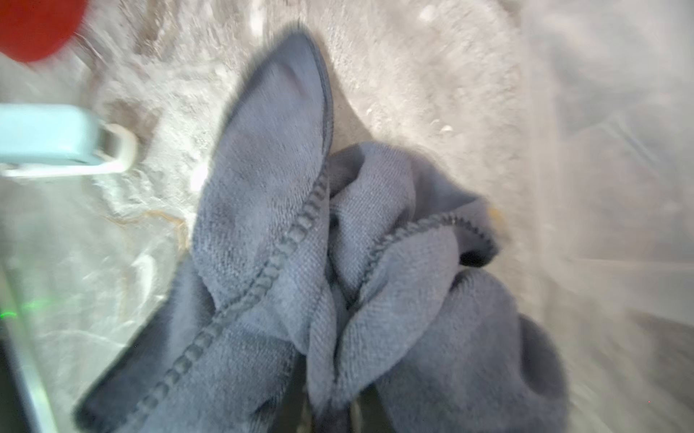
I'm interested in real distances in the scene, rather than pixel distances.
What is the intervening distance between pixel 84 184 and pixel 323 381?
8.61 inches

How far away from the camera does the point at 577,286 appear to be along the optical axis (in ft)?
0.403

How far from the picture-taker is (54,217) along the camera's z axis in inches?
6.93

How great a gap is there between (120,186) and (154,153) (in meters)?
0.033

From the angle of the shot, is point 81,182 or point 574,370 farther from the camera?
point 81,182

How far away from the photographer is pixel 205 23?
179 mm

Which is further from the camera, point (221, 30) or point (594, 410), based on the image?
point (221, 30)

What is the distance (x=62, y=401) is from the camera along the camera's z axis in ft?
0.502

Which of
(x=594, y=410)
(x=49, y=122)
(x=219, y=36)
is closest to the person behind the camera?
(x=594, y=410)

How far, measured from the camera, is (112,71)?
18.6 centimetres

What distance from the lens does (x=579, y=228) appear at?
0.126m

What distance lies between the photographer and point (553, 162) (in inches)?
5.20

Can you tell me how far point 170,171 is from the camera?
167 mm

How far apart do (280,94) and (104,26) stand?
17.8 centimetres

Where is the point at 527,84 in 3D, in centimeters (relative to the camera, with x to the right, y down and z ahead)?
(11.3, -6.9, 13.9)

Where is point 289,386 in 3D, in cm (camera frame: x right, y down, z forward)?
(-1.2, 4.6, 6.9)

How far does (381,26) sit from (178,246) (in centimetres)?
18.9
